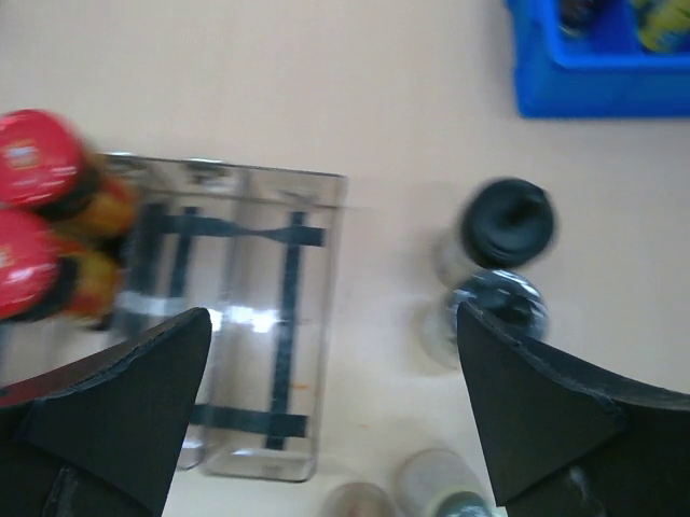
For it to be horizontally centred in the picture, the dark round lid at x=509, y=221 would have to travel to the left.
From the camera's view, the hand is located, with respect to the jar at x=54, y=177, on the right.
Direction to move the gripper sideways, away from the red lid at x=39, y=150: right.
